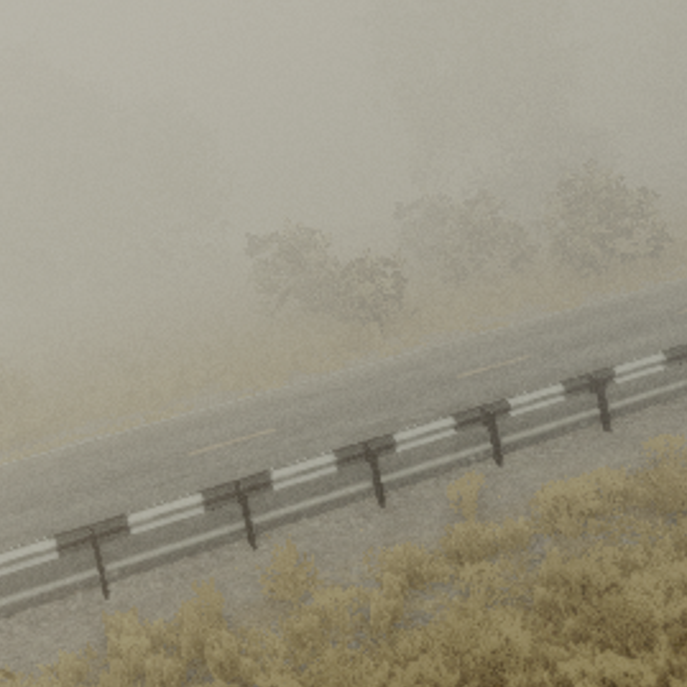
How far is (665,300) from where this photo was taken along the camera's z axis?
846 inches

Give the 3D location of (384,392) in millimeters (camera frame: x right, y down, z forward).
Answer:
(738, 944, 17282)

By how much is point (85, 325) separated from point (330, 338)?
19.1 meters

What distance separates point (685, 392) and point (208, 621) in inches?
376

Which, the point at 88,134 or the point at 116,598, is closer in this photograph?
the point at 116,598

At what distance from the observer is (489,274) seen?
103ft

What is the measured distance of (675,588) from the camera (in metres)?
8.53

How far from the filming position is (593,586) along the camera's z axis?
881cm

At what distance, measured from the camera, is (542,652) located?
323 inches

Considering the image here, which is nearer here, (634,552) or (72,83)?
(634,552)

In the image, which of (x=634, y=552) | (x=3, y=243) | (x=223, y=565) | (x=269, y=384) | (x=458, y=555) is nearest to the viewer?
(x=634, y=552)

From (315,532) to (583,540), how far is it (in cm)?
347

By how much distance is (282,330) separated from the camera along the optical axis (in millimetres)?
27339

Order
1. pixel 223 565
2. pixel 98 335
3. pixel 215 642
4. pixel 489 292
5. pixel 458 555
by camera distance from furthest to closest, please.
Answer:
pixel 98 335 > pixel 489 292 > pixel 223 565 > pixel 458 555 > pixel 215 642

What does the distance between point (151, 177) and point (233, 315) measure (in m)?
18.5

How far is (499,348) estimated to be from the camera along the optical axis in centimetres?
1940

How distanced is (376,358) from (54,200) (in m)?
31.9

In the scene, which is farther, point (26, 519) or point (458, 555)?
point (26, 519)

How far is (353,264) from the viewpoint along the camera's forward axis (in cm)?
2562

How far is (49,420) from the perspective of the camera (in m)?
20.7
